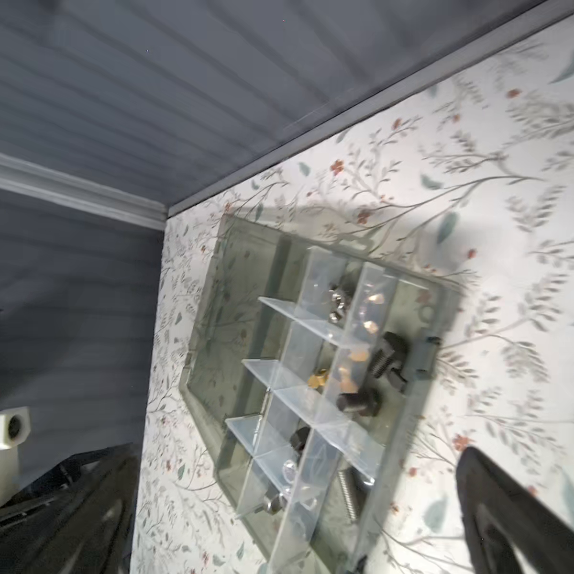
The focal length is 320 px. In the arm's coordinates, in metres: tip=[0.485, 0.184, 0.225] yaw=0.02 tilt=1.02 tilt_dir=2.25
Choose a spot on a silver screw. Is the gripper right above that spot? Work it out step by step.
Silver screw: at (346, 489)
Where the gripper would land: (493, 407)
Gap right in the image: about -0.132 m
Gap up in the image: about -0.074 m
Image right, in the arm's axes = (cos(yaw), sin(yaw)) = (cos(0.02), sin(0.02)) = (1.000, 0.020)
Image up, in the arm's axes = (-sin(yaw), cos(yaw)) = (-0.020, 1.000)
Move = gap right * image right + gap up * image up = -0.132 * (1.000, 0.020) + (-0.074) * (-0.020, 1.000) = (-0.131, -0.077) m
Goal = tip + move = (0.485, 0.184) + (-0.131, -0.077) = (0.354, 0.107) m
Length of the move = sqrt((-0.131)^2 + (-0.077)^2) = 0.152 m
Lined up (within 0.02 m)? 0.152 >= 0.02, so no
